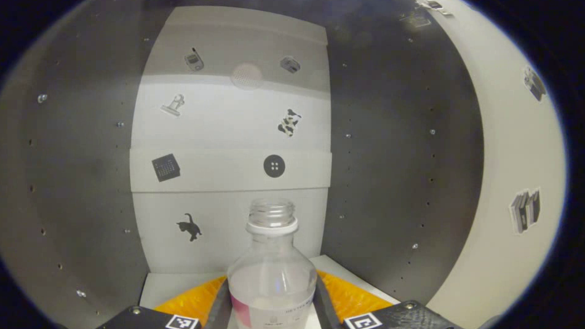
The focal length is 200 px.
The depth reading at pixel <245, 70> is 31 centimetres.
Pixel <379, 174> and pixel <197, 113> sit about 30 centimetres from each other.
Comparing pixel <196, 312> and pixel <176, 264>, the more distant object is pixel <176, 264>.
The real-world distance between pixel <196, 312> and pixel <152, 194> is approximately 25 centimetres.
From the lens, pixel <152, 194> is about 25 centimetres away.
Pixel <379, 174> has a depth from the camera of 28 centimetres.
